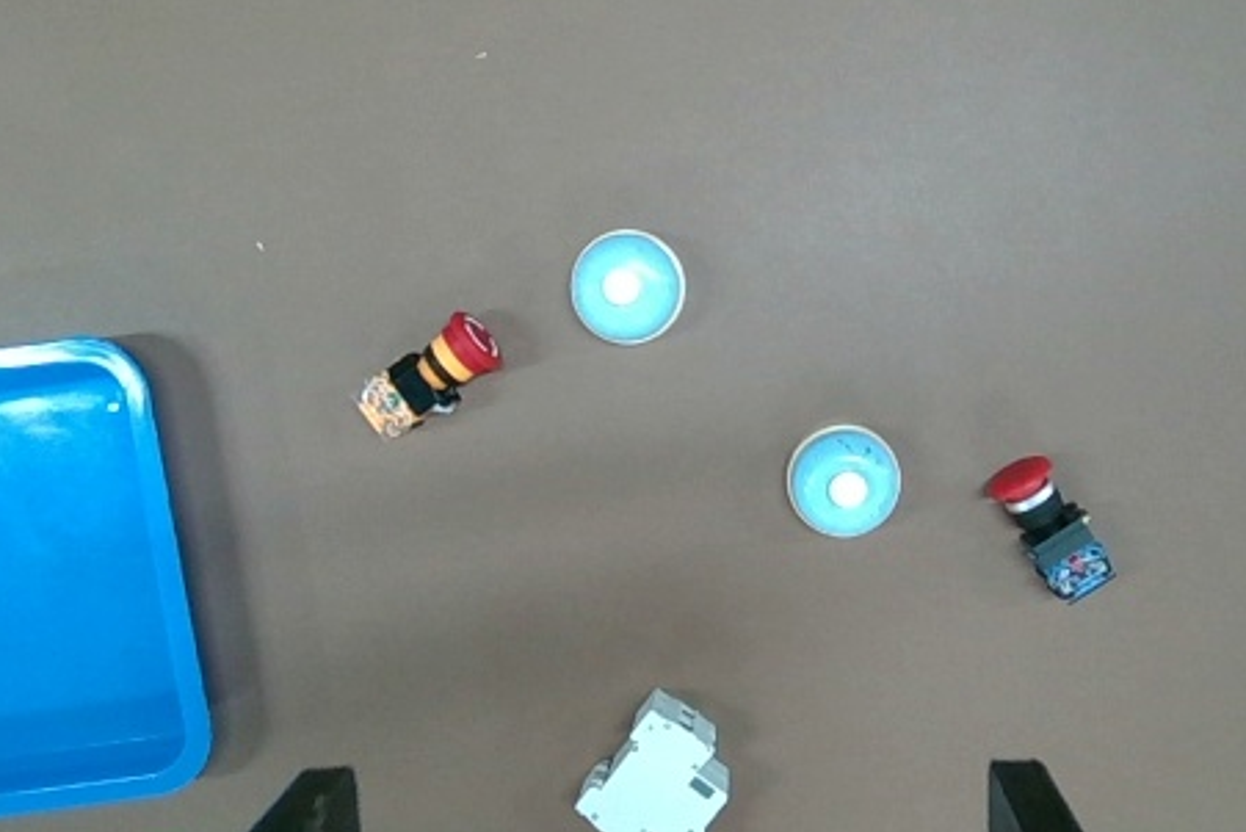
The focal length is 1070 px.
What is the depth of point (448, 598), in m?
0.62
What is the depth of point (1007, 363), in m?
0.61
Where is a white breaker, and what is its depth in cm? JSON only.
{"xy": [658, 778], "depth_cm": 59.6}
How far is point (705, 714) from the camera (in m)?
0.63
